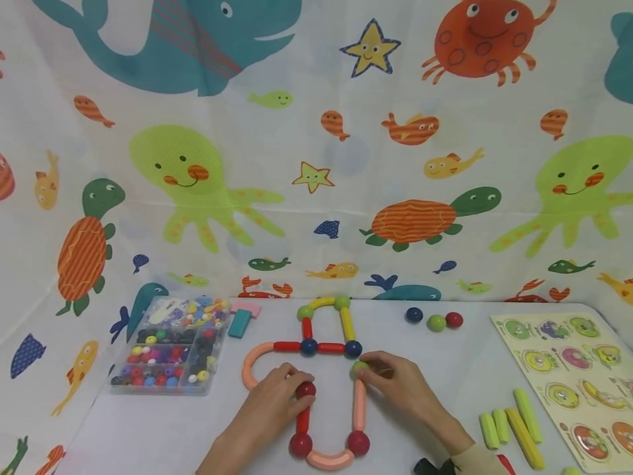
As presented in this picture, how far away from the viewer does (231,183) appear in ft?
1.604

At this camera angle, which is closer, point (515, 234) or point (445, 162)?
point (445, 162)

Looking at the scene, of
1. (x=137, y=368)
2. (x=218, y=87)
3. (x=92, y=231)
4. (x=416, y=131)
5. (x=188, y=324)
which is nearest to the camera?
(x=218, y=87)

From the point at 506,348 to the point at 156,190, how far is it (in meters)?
0.726

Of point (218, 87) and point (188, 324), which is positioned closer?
point (218, 87)

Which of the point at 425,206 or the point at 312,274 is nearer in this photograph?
the point at 425,206

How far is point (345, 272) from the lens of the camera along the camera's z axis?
0.644m

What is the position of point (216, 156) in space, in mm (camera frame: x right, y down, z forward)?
(-148, -133, 454)

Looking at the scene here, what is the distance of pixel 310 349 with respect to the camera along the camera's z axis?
590 mm

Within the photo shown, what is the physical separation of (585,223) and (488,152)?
27.5cm

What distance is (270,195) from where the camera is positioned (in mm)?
506

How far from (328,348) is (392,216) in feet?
0.980

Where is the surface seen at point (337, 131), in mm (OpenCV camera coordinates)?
(29, -161, 423)

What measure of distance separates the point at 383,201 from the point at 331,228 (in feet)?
0.346

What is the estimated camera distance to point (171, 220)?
1.805 feet

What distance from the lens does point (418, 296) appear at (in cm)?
70.5

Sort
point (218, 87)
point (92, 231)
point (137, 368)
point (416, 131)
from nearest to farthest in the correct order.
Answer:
point (218, 87), point (416, 131), point (92, 231), point (137, 368)

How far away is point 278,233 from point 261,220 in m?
0.045

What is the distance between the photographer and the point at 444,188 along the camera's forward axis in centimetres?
50.1

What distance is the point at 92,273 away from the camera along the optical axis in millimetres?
481

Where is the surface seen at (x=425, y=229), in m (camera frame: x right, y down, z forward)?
(0.200, -0.017, 0.565)

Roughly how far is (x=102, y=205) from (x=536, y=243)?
77.6cm

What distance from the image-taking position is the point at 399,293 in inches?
27.45
